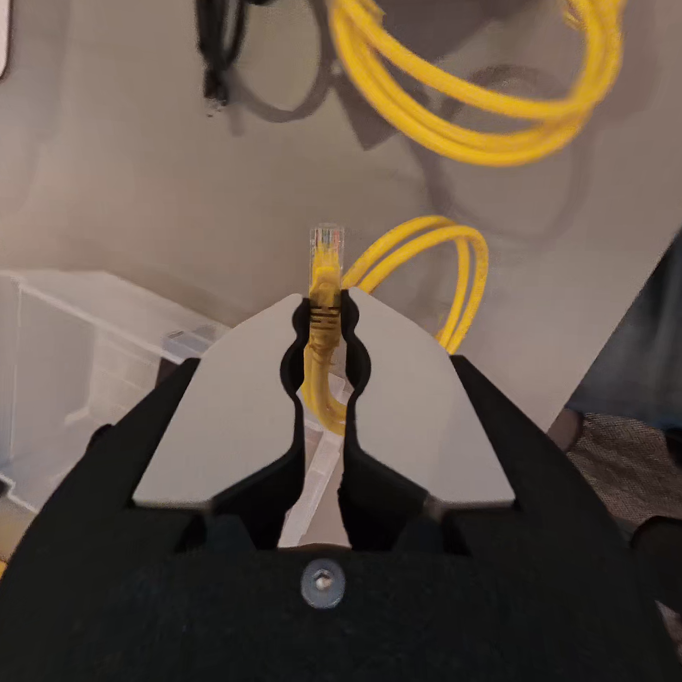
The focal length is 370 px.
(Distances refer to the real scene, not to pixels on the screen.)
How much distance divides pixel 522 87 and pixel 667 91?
0.268ft

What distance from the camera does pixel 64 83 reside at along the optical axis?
31.4 cm

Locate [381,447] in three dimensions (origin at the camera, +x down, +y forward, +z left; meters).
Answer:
(0.020, 0.073, -0.008)

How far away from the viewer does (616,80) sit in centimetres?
22.9

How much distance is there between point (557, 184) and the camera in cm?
25.4

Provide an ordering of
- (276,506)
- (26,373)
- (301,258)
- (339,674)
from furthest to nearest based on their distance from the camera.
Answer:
(26,373)
(301,258)
(276,506)
(339,674)

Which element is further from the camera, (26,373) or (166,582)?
(26,373)

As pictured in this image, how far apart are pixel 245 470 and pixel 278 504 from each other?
1.1 centimetres

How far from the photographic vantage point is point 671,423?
0.388 m

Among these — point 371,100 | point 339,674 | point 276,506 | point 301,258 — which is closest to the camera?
point 339,674

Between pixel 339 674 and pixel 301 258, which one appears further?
pixel 301 258

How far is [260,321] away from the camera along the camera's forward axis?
10.7 cm

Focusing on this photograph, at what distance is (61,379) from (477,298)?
0.401 m

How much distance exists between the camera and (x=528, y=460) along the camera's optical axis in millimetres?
71

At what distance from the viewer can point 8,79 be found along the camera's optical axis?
1.068 ft

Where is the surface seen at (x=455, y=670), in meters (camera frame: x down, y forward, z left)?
(0.037, 0.044, -0.013)

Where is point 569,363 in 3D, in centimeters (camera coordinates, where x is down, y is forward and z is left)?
(1.6, 28.7, -17.0)

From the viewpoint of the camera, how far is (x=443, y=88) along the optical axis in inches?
5.22

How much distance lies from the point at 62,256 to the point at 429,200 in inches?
14.34

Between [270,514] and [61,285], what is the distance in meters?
0.311

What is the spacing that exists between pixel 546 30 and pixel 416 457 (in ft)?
0.956

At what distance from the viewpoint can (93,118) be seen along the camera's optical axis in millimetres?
317

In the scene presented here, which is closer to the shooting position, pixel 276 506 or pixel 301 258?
pixel 276 506
